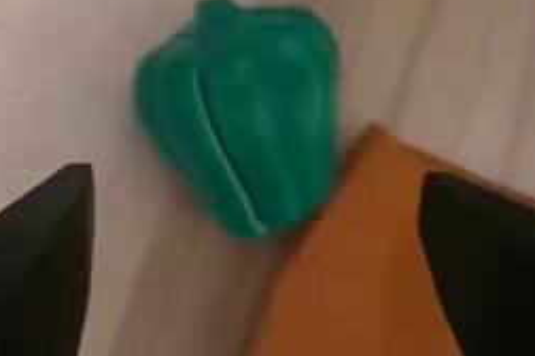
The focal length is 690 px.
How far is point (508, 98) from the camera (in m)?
0.215
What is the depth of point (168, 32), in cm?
19.7
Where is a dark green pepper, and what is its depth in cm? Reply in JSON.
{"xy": [238, 111], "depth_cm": 15.4}
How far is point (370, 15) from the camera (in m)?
0.210
